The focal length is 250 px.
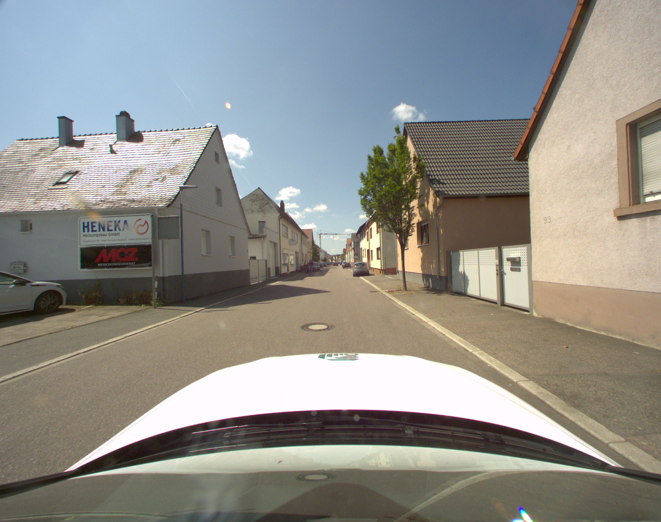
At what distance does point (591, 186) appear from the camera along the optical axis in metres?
4.60

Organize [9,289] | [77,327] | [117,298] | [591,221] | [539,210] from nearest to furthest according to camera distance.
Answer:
[591,221] < [539,210] < [77,327] < [9,289] < [117,298]

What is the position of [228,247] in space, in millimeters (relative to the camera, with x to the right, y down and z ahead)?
(-6504, -753, 15029)

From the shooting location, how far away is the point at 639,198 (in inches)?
160

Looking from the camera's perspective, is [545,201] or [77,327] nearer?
[545,201]

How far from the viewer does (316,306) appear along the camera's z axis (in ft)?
27.8

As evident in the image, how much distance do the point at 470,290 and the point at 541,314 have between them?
10.7ft

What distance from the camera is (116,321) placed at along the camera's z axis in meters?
7.03

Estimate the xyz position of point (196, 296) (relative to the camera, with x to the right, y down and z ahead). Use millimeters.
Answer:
(-6586, 1720, 11758)

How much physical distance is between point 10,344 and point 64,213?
7.30 meters

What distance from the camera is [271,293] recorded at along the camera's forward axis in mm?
12899

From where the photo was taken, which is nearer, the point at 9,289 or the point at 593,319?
the point at 593,319

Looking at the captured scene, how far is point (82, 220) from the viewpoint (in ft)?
32.6

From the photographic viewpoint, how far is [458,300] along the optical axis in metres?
8.56

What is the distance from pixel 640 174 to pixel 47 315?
50.2 ft

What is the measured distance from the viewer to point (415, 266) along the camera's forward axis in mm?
14692

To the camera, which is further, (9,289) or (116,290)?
(116,290)

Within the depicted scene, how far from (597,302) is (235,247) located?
16243mm

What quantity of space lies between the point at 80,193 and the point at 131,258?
470 cm

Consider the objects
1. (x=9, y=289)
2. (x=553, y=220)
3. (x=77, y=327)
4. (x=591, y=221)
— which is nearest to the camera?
(x=591, y=221)

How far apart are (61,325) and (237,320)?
480 centimetres

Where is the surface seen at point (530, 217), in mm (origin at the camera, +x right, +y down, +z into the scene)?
(4786, -1017, 6072)

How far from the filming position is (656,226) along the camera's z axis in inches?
146
